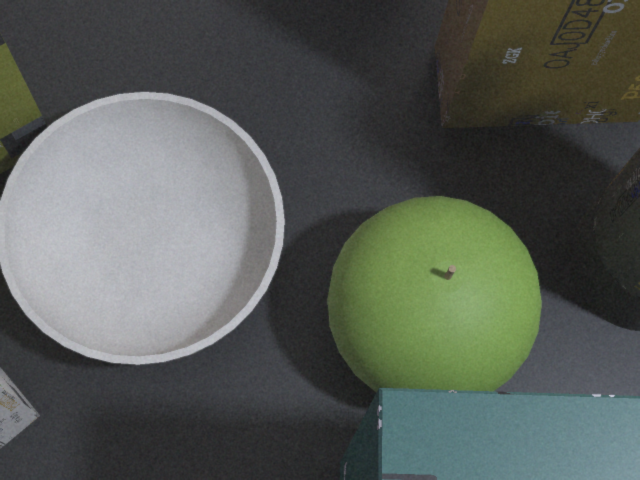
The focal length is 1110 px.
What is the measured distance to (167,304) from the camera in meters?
0.452

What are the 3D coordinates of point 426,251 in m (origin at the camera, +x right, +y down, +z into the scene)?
(0.037, 0.004, 0.391)

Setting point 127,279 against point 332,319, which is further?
point 127,279

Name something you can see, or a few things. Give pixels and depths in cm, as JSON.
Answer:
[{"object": "bowl", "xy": [140, 228], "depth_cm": 46.2}]

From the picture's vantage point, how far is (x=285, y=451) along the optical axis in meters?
0.441

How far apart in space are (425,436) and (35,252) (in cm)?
22.7

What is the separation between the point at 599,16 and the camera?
1.289 feet

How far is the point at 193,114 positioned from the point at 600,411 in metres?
0.233

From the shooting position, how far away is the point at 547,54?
16.53 inches

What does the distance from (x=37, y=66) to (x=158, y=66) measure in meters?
0.053

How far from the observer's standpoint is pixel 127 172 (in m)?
0.466

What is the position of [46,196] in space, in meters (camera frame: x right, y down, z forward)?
(-0.111, -0.018, 0.452)

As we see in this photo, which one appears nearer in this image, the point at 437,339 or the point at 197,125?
the point at 437,339

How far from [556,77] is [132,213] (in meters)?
0.181

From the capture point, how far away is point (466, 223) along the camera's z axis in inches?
15.72

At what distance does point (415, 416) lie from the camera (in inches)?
10.71

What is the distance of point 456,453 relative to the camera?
0.885 ft

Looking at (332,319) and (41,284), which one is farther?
(41,284)
